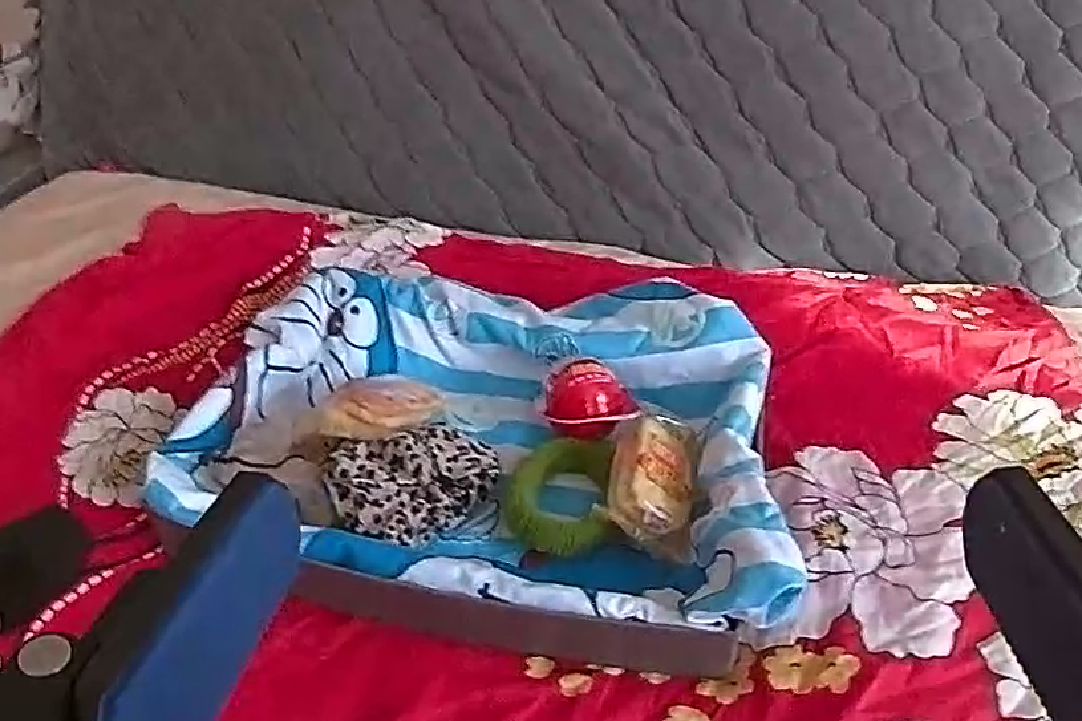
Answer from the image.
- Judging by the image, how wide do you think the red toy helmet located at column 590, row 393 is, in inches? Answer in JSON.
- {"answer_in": 1.8}
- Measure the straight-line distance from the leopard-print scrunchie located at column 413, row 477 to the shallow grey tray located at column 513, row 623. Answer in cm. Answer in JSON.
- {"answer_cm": 9.0}
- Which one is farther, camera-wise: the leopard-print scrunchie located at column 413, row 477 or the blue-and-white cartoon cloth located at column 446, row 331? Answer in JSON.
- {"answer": "blue-and-white cartoon cloth"}
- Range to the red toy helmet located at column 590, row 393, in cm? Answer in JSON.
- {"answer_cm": 45.3}
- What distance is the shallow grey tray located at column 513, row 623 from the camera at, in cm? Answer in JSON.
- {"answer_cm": 33.3}
